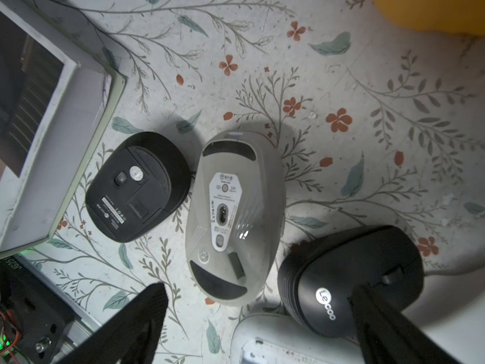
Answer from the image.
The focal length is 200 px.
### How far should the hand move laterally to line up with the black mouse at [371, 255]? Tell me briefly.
Approximately 0.071 m to the right.

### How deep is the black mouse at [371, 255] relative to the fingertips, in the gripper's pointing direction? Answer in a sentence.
That'd be 0.035 m.

